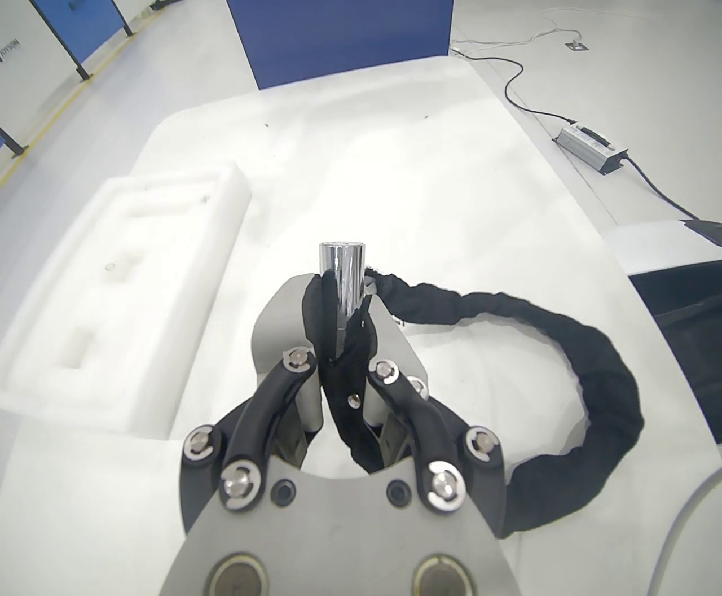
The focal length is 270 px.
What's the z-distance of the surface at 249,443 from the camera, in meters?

0.066

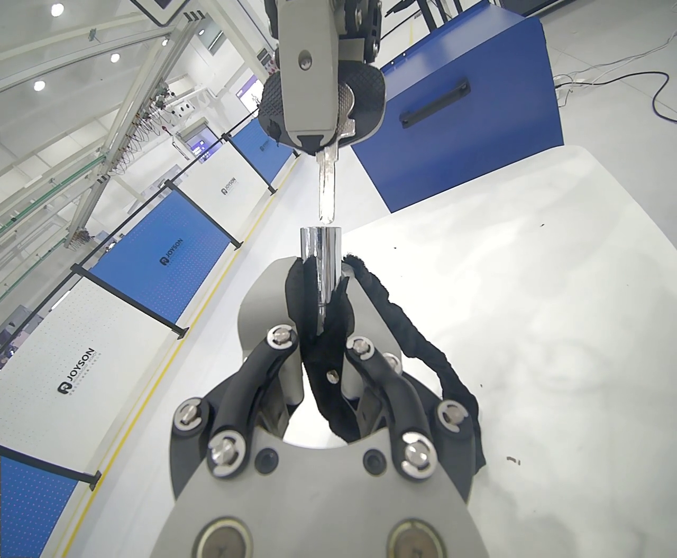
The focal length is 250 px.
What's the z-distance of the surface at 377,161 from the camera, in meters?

0.629

